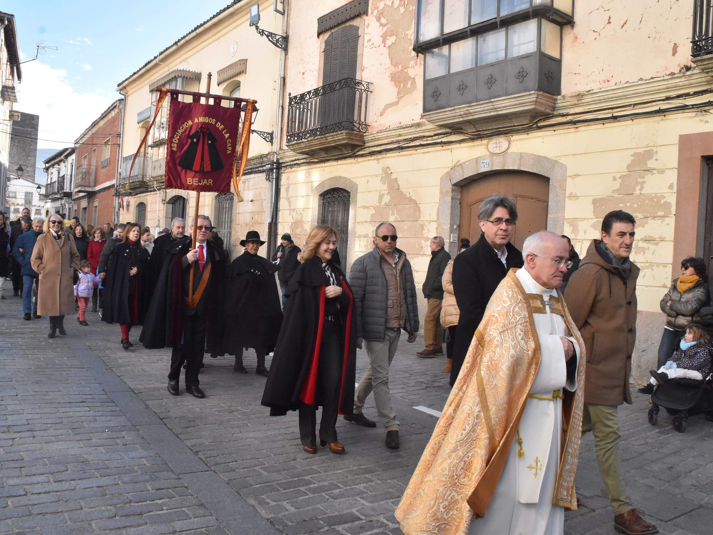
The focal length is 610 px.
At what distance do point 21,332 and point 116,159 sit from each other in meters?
20.3

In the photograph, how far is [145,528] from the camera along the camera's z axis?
3224mm

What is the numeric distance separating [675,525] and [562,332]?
181 cm

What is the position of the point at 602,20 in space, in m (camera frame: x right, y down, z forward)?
(3.49, -3.50, 8.69)

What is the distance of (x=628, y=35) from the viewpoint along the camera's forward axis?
8.37 metres

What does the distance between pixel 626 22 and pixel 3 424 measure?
8.70 metres

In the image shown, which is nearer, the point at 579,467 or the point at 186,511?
the point at 186,511

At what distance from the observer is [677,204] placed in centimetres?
765

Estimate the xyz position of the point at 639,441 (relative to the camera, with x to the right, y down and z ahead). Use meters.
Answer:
(2.52, 1.55, 5.46)

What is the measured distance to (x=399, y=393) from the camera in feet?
22.7

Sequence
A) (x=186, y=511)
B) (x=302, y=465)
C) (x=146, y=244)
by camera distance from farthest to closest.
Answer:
(x=146, y=244), (x=302, y=465), (x=186, y=511)

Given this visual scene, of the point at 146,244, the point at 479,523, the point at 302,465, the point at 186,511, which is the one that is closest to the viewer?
the point at 479,523

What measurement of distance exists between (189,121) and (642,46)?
19.7 ft

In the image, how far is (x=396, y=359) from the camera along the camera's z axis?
29.8 feet

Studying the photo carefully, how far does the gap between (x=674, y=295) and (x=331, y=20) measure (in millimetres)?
10085

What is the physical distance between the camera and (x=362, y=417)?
5.51 m

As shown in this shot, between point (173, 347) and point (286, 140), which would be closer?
point (173, 347)

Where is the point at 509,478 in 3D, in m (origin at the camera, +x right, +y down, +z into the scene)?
(0.66, 0.91, 2.64)

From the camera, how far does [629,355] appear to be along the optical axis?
149 inches

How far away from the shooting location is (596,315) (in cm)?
365

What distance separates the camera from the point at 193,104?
7.06m

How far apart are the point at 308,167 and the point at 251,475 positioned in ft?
37.1

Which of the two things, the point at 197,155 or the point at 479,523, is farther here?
the point at 197,155
